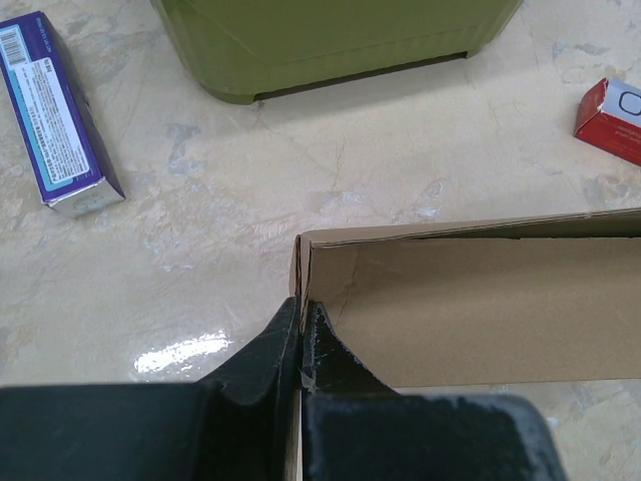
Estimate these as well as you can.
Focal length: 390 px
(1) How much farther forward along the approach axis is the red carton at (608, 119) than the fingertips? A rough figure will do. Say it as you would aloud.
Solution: twenty-five centimetres
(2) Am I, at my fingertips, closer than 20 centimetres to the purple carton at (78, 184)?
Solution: no
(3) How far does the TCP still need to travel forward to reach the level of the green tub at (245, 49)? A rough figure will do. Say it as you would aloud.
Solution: twenty-four centimetres
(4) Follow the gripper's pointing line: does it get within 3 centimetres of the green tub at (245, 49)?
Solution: no
